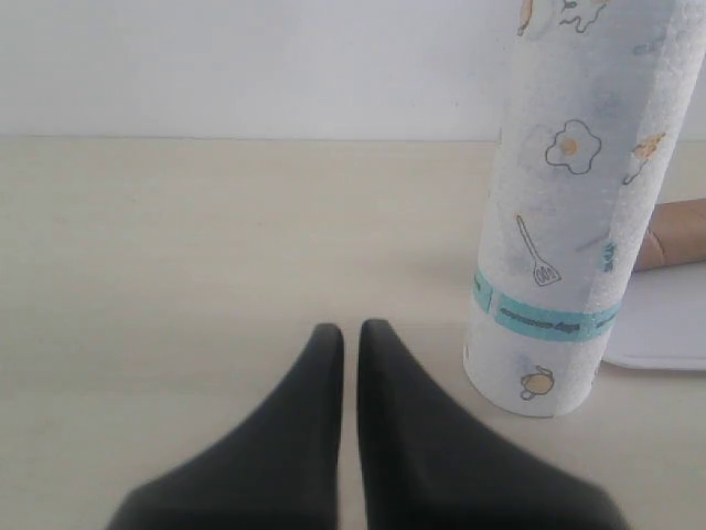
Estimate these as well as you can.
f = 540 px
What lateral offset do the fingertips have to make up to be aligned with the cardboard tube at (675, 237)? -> Should be 25.5 cm to the right.
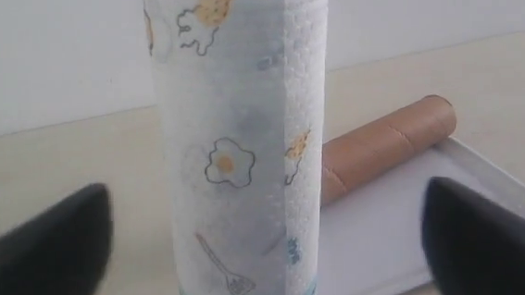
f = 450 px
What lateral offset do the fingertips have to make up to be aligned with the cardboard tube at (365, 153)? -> Should be 9.2 cm to the right.
